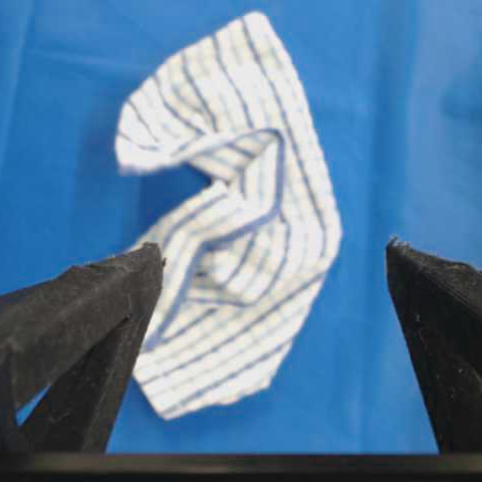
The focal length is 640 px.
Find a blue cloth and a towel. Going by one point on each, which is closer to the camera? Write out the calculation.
Blue cloth: at (477, 111), depth: about 53.2 cm
Towel: at (231, 226), depth: about 45.8 cm
Compare the depths: 45.8 < 53.2
Answer: towel
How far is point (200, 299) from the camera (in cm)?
45.8
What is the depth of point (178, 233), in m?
0.457
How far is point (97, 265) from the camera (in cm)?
14.1
